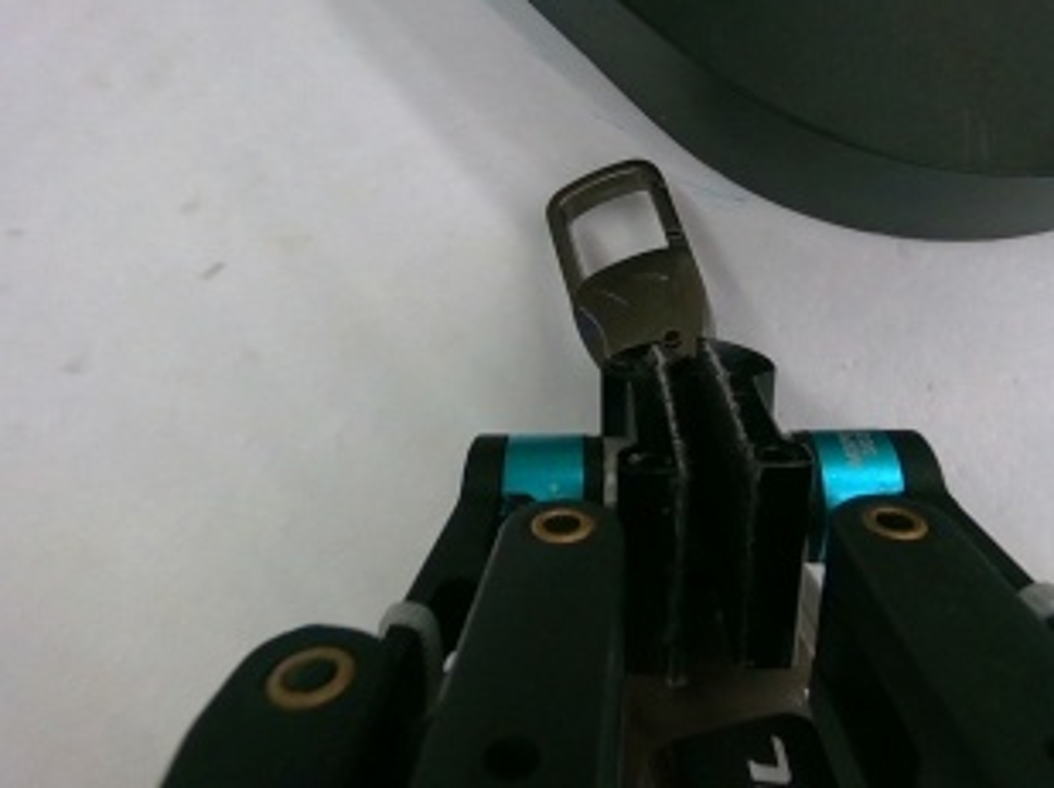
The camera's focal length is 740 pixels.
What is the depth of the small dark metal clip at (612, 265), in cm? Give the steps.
True span ~ 1.8 cm
Edges: (564, 279), (685, 246)
Span in pixels = sqrt((685 - 564)**2 + (279 - 246)**2) = 125 px
Depth = focal length * true span / span in pixels = 740 * 1.8 / 125 = 10.7 cm
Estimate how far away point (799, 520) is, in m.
0.080
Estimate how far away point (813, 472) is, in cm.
8.2
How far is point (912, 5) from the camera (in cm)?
13.8
